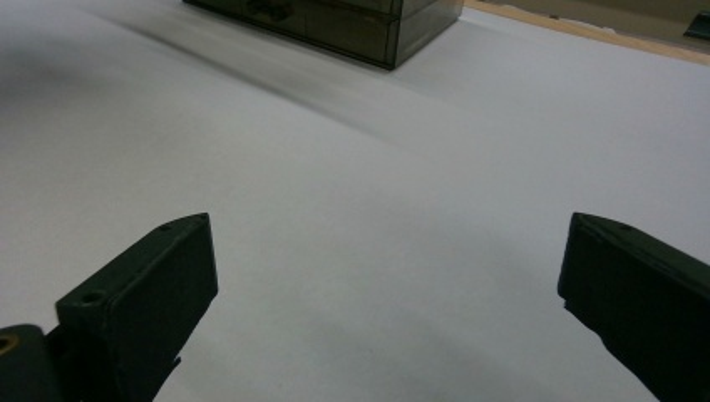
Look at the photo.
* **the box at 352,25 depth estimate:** 260 mm
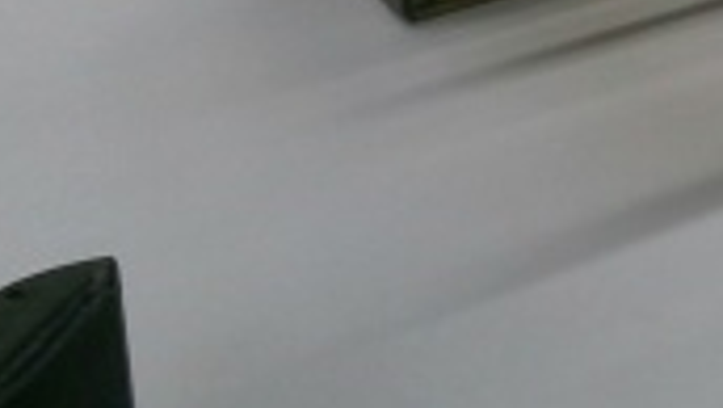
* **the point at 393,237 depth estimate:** 202 mm
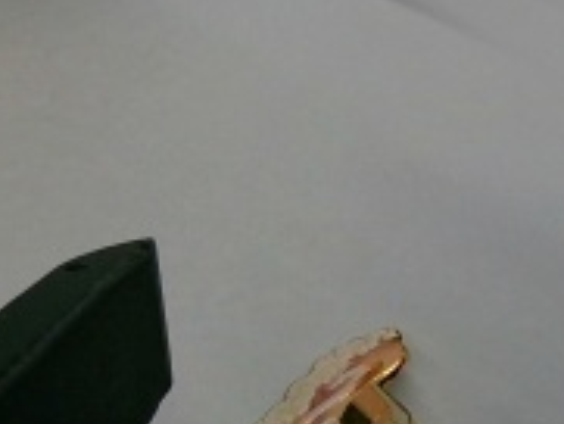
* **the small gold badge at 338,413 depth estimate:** 127 mm
